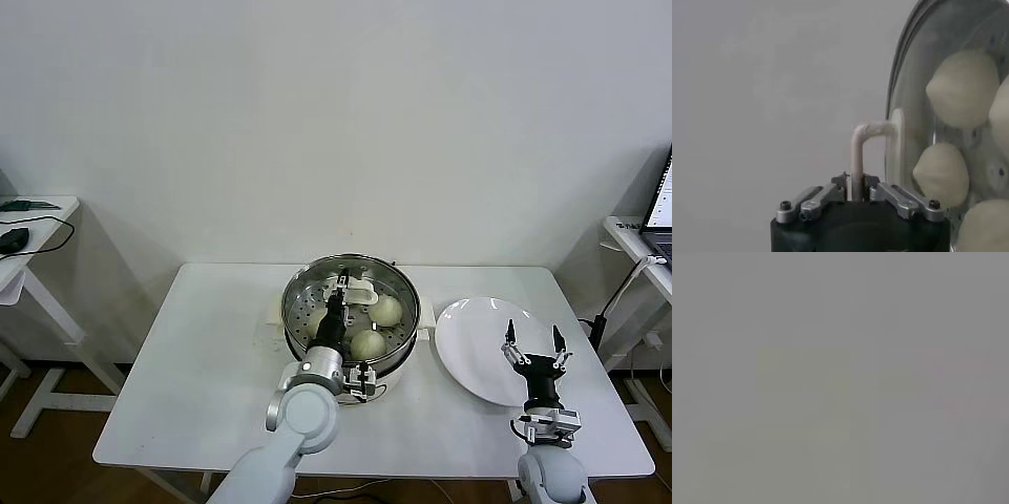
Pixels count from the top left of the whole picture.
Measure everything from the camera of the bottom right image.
How far back from the lens is the point at (914, 396)? I need it in centimeters. Roughly is fine. Digits only. 59
I'd like to know the distance between the point at (914, 341) and the point at (914, 396). I need it in centimeters. Roughly is fine. Digits only. 7
Would the point at (782, 476) be more than 100 centimeters from the camera in this shot? No.
Along the viewing direction, how far away is the point at (914, 262)? I need it in centimeters. Roughly is fine. Digits only. 62
